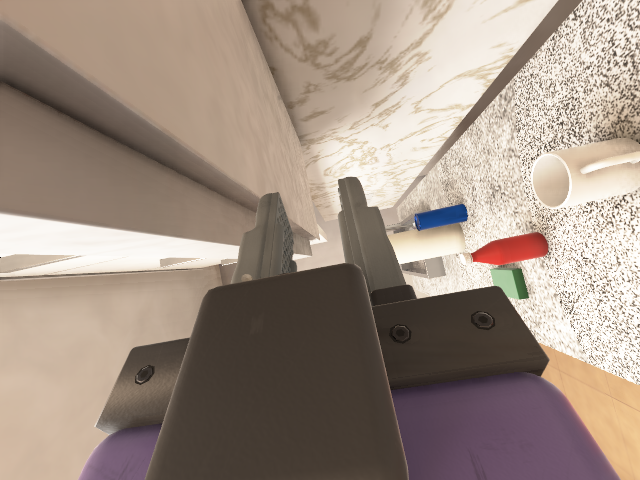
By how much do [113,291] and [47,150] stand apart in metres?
2.037

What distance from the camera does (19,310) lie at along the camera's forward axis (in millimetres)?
1258

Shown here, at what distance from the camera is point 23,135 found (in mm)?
89

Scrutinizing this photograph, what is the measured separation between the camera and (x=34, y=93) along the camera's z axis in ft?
0.309

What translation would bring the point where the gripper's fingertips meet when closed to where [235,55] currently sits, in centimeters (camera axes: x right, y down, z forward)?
(-7.7, -15.9, 13.1)

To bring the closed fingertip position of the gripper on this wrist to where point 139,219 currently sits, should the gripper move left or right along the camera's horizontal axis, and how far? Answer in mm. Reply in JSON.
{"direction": "left", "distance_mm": 75}

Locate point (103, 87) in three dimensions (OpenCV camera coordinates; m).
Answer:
(-0.070, -0.049, 0.098)

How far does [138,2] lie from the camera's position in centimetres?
13.0

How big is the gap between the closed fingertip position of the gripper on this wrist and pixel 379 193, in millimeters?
1669

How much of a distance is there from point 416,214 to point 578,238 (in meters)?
0.560

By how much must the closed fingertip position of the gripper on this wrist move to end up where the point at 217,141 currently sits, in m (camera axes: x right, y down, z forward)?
(-0.061, -0.045, 0.033)

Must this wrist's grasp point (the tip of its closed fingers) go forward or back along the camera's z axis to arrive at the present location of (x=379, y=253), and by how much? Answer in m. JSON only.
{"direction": "back", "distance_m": 0.056}

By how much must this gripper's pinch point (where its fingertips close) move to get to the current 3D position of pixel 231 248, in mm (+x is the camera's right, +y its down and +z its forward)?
(-71, 24, 98)

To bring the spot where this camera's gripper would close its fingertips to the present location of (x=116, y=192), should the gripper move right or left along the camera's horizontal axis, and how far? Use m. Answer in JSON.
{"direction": "left", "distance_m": 0.078}

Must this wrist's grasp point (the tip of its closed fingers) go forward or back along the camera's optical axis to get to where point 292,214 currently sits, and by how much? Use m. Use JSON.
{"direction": "forward", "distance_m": 0.276}

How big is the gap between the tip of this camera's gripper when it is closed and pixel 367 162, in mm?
1042

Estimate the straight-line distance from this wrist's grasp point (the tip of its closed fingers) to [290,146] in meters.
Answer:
0.464

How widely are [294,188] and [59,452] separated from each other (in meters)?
1.656

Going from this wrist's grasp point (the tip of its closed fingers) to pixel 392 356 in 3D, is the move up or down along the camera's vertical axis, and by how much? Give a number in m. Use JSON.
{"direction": "down", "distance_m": 0.041}

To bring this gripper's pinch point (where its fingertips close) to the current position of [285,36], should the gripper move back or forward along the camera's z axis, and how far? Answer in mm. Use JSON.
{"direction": "forward", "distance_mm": 300}
